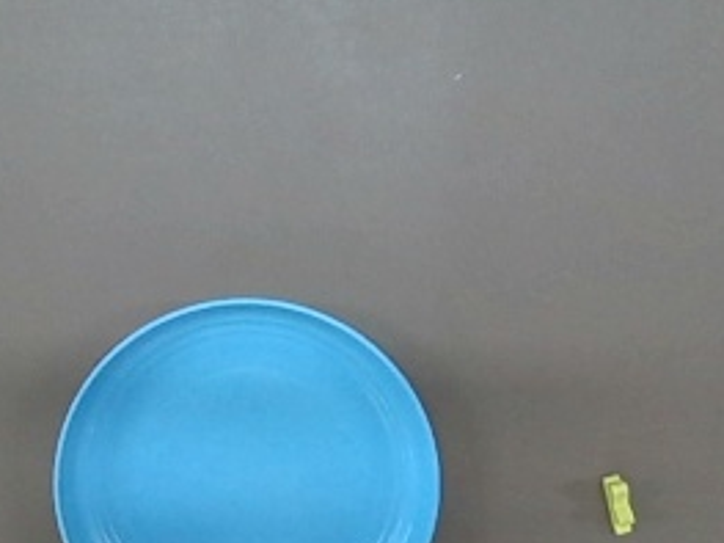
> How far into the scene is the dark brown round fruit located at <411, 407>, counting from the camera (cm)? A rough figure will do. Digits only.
no dark brown round fruit in this image
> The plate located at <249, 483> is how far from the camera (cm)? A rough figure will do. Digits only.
56
